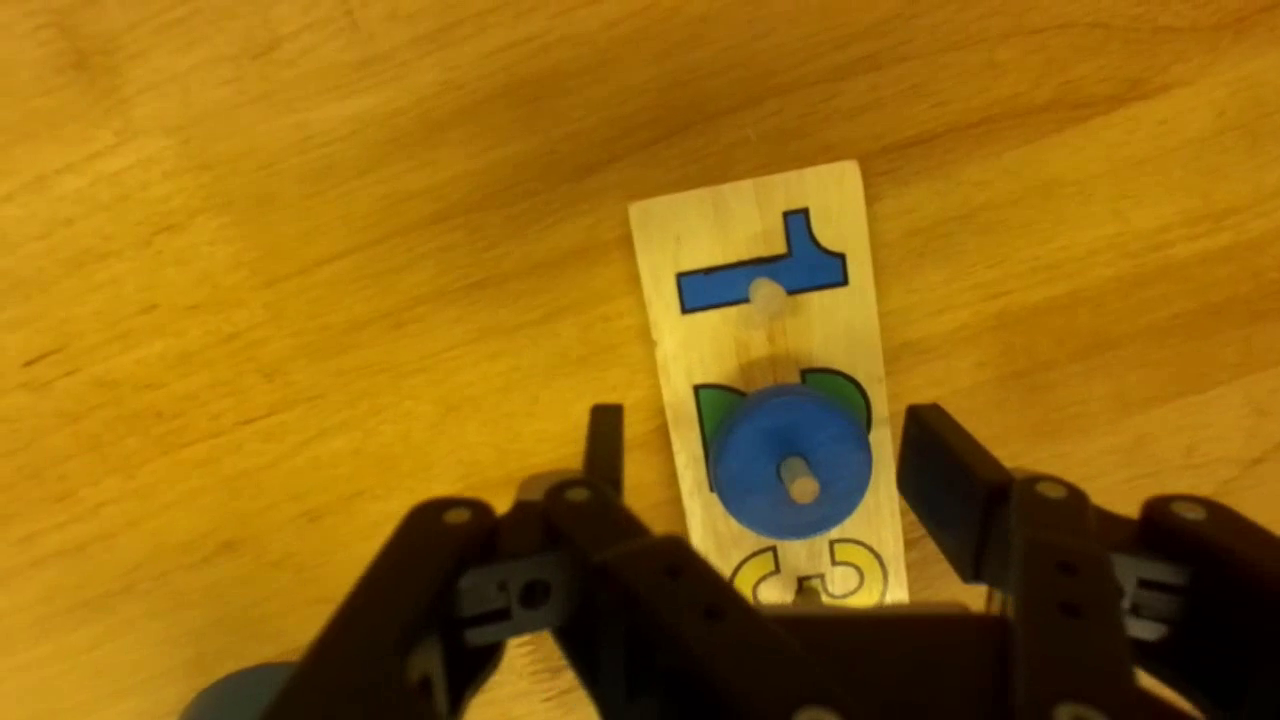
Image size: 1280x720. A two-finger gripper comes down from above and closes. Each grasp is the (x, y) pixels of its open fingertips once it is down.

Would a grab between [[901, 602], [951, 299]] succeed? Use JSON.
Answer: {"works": false, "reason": "misses"}

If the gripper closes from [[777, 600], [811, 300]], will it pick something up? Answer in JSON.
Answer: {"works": true}

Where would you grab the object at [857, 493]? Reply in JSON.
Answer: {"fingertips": [[677, 510], [900, 403]]}

